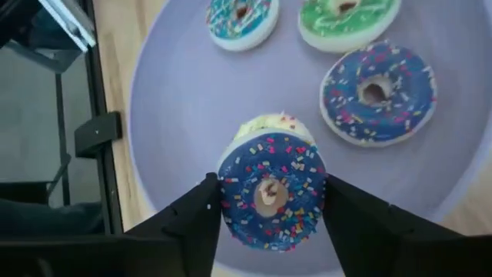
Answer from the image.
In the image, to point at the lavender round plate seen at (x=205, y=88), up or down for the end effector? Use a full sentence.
In the camera picture, the jaws need to travel toward the lavender round plate by going up.
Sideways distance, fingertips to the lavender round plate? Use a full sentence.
The left-right offset of the lavender round plate with respect to the end effector is 38 millimetres left.
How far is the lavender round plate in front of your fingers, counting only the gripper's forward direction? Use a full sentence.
The forward offset of the lavender round plate from the gripper's fingertips along the gripper's pointing direction is 75 millimetres.
